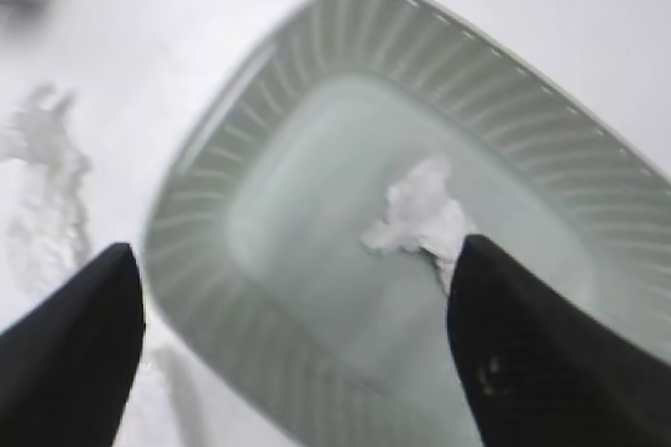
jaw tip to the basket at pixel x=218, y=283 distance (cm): 16.0
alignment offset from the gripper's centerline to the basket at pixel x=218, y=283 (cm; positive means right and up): [-3.5, -9.0]
